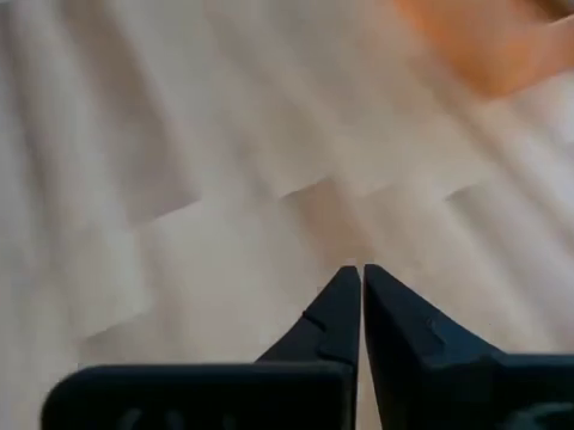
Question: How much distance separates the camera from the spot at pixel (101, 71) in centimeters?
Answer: Roughly 28.3 cm.

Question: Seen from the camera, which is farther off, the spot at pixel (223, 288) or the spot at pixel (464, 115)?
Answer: Looks like the spot at pixel (464, 115).

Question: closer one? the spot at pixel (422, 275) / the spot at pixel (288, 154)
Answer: The spot at pixel (422, 275) is in front.

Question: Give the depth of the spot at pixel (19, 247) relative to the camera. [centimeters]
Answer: Maybe 22.4 cm.

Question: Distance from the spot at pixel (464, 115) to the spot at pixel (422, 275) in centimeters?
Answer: Looks like 12.6 cm.

